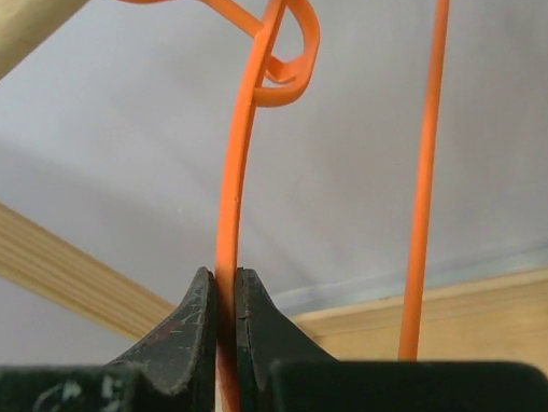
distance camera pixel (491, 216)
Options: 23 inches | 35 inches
23 inches
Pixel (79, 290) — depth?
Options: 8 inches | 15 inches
15 inches
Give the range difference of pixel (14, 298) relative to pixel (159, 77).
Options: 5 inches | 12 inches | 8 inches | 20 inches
8 inches
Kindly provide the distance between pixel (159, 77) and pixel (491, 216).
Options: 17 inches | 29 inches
17 inches
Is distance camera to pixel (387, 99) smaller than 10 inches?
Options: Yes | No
No
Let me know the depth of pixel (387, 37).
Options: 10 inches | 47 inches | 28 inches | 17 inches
17 inches
